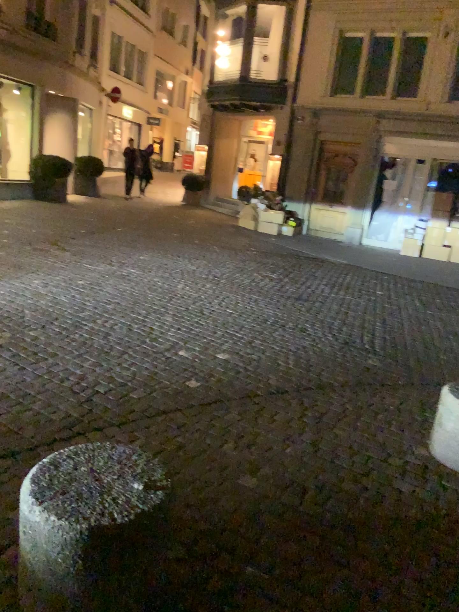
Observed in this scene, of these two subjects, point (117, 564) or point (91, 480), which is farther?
point (91, 480)

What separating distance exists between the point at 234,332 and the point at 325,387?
3.95 feet

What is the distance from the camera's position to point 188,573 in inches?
70.6

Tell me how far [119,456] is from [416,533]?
134cm

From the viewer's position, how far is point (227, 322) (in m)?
4.89

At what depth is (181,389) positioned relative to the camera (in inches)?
132

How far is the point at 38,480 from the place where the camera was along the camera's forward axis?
1607mm

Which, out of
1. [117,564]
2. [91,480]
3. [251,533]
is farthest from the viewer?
[251,533]

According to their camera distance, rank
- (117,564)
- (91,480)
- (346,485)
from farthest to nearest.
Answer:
1. (346,485)
2. (91,480)
3. (117,564)

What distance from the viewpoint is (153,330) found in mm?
4402

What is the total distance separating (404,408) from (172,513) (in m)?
2.28

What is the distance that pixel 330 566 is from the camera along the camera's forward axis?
1.93 metres

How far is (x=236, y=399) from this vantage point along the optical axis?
10.9ft

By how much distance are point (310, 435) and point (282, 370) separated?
1.01 meters

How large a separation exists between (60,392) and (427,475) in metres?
2.15

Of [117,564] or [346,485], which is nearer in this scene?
[117,564]

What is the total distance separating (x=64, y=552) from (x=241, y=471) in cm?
117

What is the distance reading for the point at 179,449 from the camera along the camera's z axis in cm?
263

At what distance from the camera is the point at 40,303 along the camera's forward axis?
4.57 m

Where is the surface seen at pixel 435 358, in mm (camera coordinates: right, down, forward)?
(1923, 552, 4719)

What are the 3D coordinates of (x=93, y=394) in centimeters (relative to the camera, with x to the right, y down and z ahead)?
(-83, 58, 311)

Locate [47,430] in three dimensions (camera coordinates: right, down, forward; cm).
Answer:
(-95, 69, 267)
